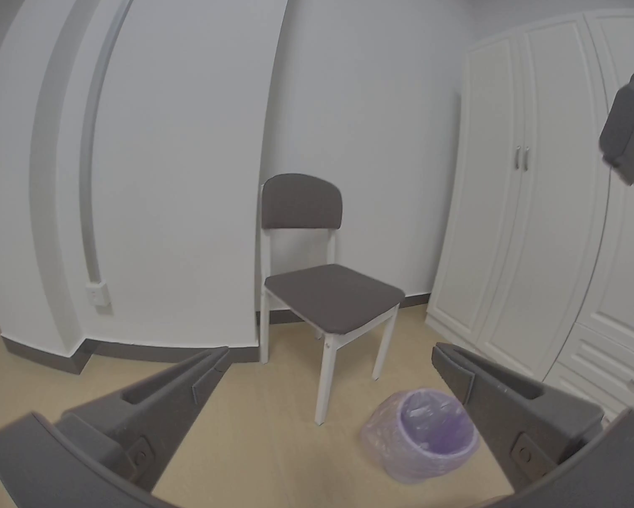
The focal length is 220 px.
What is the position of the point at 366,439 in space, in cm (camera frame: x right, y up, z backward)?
(12.1, -47.7, -44.8)

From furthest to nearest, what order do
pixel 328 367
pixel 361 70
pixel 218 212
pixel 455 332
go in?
pixel 455 332 → pixel 361 70 → pixel 218 212 → pixel 328 367

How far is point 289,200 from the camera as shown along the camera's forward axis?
0.755 meters

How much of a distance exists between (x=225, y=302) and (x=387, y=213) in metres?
0.973

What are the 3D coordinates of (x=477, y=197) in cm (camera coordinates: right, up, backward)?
(83.4, 29.0, -93.8)

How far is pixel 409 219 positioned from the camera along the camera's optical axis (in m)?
1.290

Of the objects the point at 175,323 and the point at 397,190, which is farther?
the point at 397,190

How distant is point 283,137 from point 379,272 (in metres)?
0.954

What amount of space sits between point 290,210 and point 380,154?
2.220ft

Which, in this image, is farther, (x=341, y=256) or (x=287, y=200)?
(x=341, y=256)

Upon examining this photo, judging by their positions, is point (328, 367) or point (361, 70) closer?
point (328, 367)

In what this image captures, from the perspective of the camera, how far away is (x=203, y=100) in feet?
1.866

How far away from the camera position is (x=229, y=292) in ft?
2.579

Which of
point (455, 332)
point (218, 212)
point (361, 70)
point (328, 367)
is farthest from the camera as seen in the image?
point (455, 332)

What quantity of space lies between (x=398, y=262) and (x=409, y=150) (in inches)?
27.92

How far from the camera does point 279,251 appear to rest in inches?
43.09

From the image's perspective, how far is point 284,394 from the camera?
75.9 centimetres

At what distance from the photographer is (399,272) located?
1.389 metres

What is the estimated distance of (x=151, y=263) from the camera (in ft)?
2.202

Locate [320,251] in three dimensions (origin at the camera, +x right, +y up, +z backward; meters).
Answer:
(0.021, 0.012, -1.170)

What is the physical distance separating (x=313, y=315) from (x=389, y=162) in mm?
981

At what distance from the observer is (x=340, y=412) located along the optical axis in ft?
2.277

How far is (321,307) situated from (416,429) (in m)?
0.464
